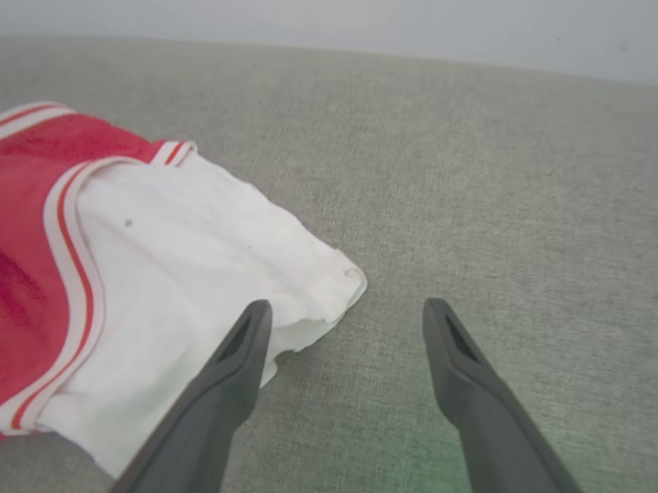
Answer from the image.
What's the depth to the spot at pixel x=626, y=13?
approx. 0.351m
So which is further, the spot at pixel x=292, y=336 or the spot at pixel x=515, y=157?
the spot at pixel x=515, y=157
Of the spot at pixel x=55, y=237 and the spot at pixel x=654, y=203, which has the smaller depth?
the spot at pixel x=55, y=237
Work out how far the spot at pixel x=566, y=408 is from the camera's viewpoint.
approx. 0.129m
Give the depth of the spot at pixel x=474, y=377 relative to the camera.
approx. 0.077m
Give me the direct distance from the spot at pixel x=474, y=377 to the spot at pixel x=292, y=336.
approx. 0.070m
